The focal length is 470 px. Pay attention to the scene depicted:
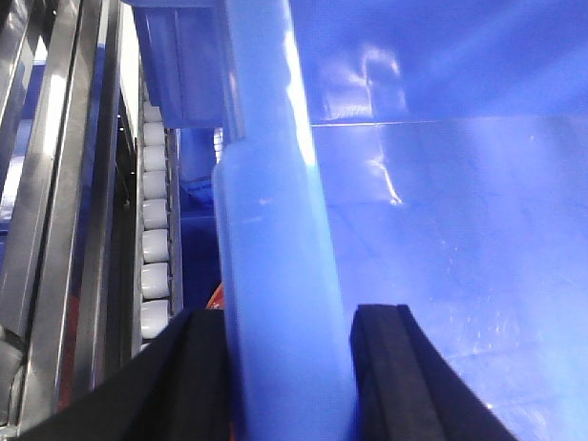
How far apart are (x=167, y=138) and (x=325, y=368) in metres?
0.468

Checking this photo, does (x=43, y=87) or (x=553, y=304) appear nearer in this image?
(x=553, y=304)

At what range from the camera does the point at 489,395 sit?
0.273 meters

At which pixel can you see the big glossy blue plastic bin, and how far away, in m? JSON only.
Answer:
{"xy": [469, 278], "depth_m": 0.295}

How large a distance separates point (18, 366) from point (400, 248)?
285mm

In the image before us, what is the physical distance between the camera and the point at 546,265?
306 mm

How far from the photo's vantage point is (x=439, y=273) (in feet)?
0.963

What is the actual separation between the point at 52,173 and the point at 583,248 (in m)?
0.437

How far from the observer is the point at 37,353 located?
1.173 ft

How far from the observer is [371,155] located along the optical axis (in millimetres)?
316

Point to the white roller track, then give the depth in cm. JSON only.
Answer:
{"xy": [156, 248], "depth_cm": 44.0}

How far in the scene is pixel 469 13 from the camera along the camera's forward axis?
0.231m

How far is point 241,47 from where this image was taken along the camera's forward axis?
11.6 cm

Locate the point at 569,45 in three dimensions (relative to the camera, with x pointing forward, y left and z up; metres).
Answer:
(0.268, -0.156, 0.099)

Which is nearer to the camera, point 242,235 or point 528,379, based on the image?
point 242,235

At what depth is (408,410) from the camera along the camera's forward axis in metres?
0.074

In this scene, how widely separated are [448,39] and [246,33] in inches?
6.55

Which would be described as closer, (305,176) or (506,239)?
(305,176)

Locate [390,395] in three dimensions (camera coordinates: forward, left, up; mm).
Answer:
(77, -15, -28)
